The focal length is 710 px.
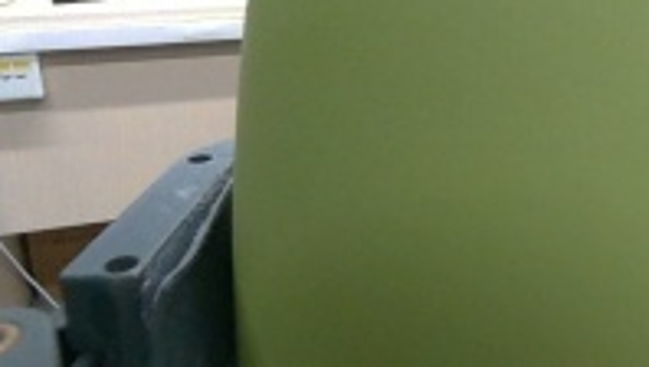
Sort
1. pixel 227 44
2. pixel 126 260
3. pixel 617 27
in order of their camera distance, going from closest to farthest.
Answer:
pixel 617 27 → pixel 126 260 → pixel 227 44

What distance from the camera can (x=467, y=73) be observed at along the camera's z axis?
5.8cm

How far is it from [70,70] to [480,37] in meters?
1.42

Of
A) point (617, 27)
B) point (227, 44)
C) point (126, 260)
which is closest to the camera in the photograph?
point (617, 27)

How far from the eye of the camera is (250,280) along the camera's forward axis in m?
0.07

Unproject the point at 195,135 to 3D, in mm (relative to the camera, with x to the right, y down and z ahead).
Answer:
(-249, -97, 1481)

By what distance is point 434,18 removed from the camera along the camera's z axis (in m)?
0.06

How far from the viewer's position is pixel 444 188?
0.06 meters

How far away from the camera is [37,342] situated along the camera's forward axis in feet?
0.23

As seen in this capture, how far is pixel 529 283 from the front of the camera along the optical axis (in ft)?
0.20

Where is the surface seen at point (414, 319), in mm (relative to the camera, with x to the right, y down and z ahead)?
(8, 12, 63)

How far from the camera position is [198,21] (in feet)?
4.51

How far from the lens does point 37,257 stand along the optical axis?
1.82m

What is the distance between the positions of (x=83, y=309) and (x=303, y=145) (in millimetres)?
27

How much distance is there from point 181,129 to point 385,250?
143.7 cm

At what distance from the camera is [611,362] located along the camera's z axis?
0.195 ft

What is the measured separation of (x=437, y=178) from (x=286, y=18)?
0.77 inches

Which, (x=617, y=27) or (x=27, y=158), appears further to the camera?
(x=27, y=158)

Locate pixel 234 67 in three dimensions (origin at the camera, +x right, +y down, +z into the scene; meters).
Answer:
(-0.170, -0.229, 1.434)

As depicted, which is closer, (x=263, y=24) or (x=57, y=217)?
(x=263, y=24)

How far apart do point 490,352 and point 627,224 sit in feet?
0.05

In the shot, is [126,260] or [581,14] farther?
[126,260]
